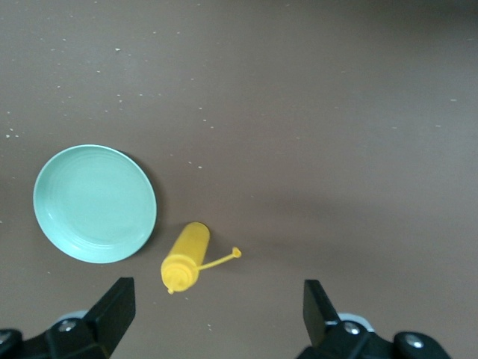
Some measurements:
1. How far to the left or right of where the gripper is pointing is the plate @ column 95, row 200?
left by 0.23 m
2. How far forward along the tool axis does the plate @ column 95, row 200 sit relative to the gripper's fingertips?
0.32 m
